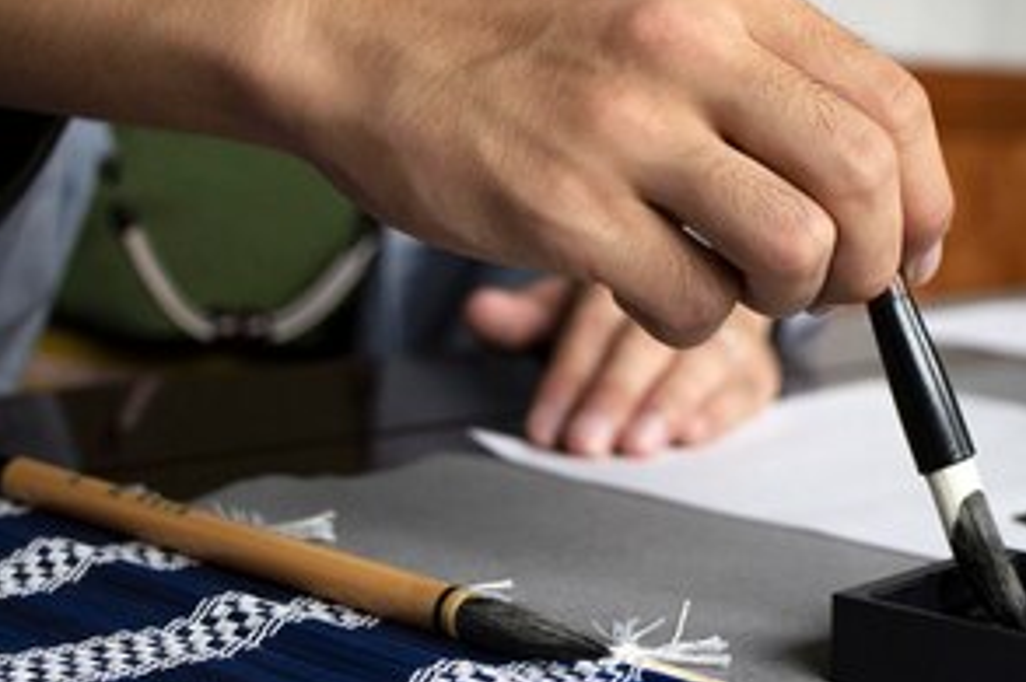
<question>What's the z-distance of the point at (786, 99) from the camera, in cm?</question>
<answer>66.1</answer>
<question>Tell me the distance between the bamboo brush handle seen at (239, 547) and the calligraphy brush seen at (894, 302). I need it in cm.</question>
<answer>15.0</answer>
<question>camera to the bamboo brush handle seen at (239, 547) distance pls
I need it in cm.</question>
<answer>67.6</answer>
<question>What's the distance to the calligraphy brush seen at (894, 302) from the camera position, in cm?</question>
<answer>69.2</answer>
